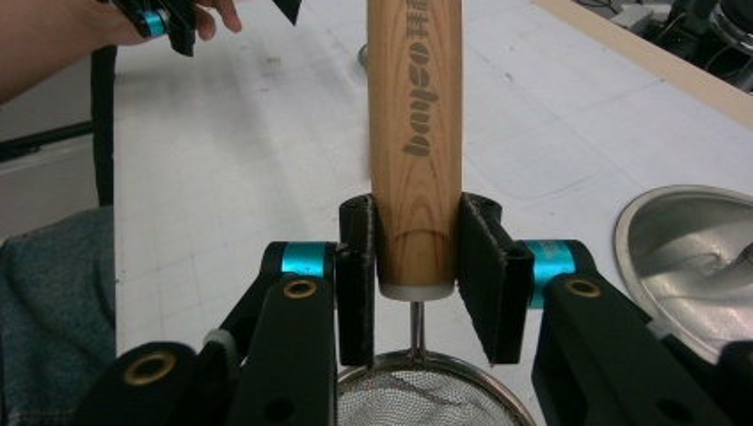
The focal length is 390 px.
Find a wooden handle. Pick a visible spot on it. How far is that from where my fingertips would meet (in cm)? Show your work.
Where the fingertips would meet: at (407, 235), depth ≈ 11.2 cm
Wooden handle: at (414, 27), depth ≈ 9.2 cm
Forward = object depth - fingertip depth = 9.2 - 11.2 = -2.0 cm
Right of the fingertips ≈ 0.0 cm
Down from the fingertips ≈ -5.1 cm
Total distance = √(forward² + right² + down²) = √((-2.0)² + 0.0² + (-5.1)²) = 5.5 cm
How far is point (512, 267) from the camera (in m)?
0.071
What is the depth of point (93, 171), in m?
1.295
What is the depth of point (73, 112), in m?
1.489
